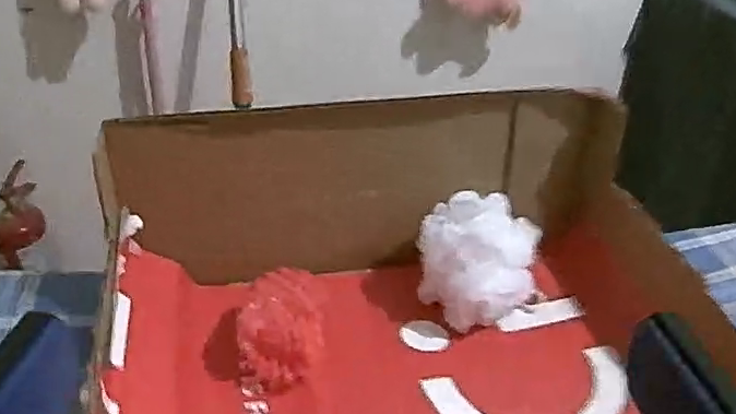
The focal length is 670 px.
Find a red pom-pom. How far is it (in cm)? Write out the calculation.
Position in the image: (279, 326)
Edges: (236, 330), (322, 330)
Apparent span = 322 - 236 = 86 px
Actual span ≈ 5.1 cm
Depth = focal length · actual span / apparent span = 670 · 5.1 / 86 = 39.7 cm
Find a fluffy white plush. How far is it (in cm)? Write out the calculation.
Position in the image: (478, 252)
Edges: (478, 194), (478, 326)
Apparent span = 326 - 194 = 132 px
Actual span ≈ 8.7 cm
Depth = focal length · actual span / apparent span = 670 · 8.7 / 132 = 44.2 cm
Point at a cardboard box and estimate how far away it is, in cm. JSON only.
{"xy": [327, 188], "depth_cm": 46.2}
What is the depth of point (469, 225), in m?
0.43
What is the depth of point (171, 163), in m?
0.43
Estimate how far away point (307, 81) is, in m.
1.36
